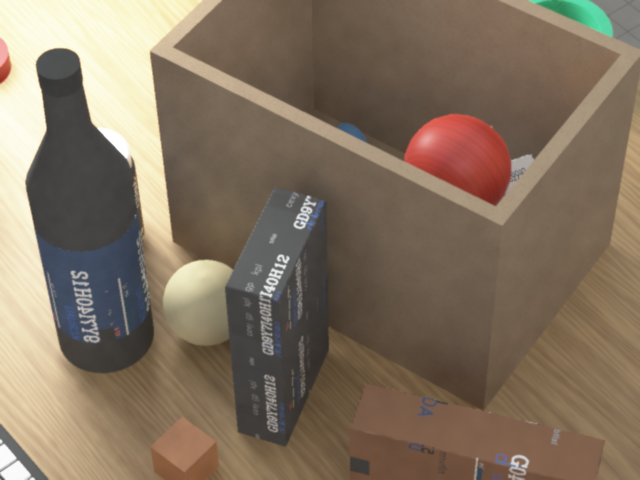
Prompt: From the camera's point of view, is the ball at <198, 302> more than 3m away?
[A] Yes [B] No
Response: B

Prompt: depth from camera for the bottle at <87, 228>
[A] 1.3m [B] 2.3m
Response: A

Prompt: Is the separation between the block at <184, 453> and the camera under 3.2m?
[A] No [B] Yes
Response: B

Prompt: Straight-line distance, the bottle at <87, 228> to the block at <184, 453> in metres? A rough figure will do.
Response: 0.2m.

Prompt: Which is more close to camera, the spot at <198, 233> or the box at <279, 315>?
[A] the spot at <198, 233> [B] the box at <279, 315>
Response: B

